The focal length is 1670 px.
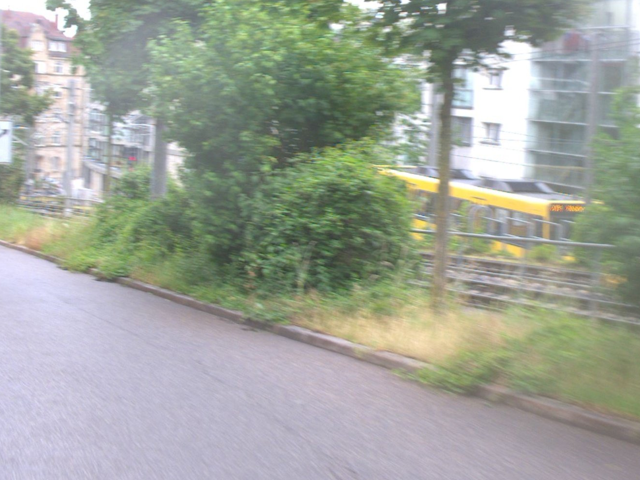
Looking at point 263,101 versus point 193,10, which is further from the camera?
point 193,10

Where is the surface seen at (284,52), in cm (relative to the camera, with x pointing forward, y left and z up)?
(2057, 44, 231)

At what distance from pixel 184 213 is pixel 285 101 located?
529cm

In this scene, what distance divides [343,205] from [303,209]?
135 centimetres

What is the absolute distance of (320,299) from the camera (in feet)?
57.2

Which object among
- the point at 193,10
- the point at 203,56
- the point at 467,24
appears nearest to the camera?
the point at 467,24

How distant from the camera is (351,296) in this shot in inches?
696

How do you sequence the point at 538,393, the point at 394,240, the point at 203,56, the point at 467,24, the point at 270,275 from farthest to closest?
1. the point at 203,56
2. the point at 270,275
3. the point at 394,240
4. the point at 467,24
5. the point at 538,393

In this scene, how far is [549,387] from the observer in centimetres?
1136

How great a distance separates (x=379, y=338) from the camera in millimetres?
15335

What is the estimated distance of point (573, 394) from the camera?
11.1 m

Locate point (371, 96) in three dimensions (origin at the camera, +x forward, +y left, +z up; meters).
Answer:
(20.59, -0.64, 1.76)

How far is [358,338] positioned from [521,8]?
3432 millimetres

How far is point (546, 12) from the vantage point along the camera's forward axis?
49.2 ft

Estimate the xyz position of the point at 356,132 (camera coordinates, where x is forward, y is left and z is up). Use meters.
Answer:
(21.42, -0.47, 1.38)

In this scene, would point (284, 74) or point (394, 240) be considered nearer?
point (394, 240)

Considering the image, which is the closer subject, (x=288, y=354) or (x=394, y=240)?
(x=288, y=354)

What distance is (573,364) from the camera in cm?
1136

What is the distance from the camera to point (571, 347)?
1163 centimetres

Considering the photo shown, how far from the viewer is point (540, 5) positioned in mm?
14914

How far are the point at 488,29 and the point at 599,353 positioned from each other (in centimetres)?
477

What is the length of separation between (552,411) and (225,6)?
14.7 meters

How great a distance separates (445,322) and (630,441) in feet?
15.1
